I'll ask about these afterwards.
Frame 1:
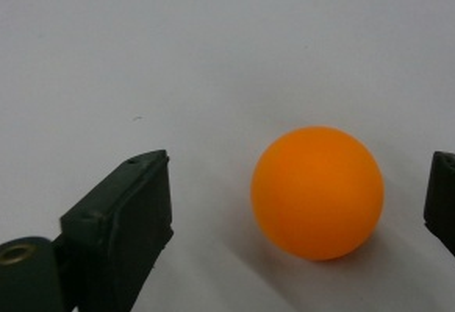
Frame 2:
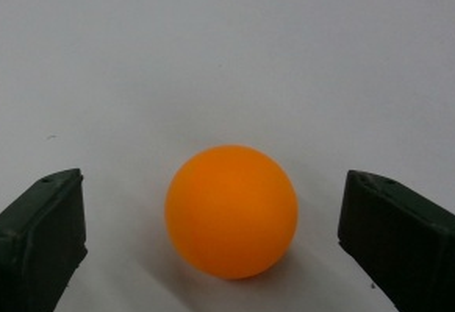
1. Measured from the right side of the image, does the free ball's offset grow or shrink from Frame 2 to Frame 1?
shrink
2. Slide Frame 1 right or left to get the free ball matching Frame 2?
left
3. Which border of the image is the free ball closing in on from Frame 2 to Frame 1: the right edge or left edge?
right edge
